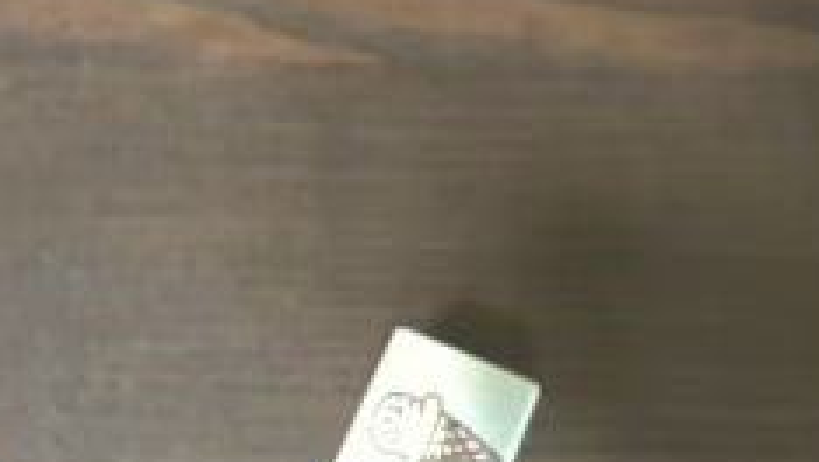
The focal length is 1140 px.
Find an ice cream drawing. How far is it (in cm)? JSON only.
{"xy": [418, 432], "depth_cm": 20.7}
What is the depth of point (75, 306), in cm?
24.0
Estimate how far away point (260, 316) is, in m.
0.243
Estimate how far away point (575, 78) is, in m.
0.275
